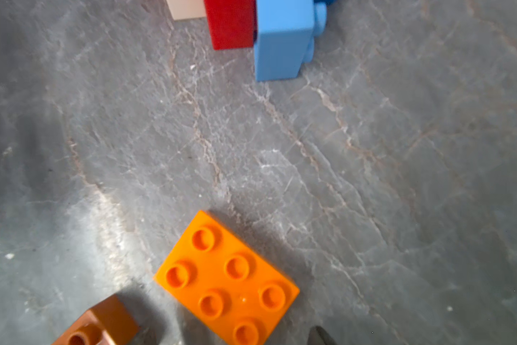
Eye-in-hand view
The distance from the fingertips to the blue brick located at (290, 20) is 11.1 cm.
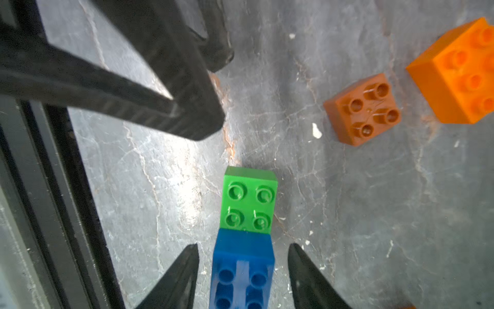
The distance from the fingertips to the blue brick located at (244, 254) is 0.9 cm.
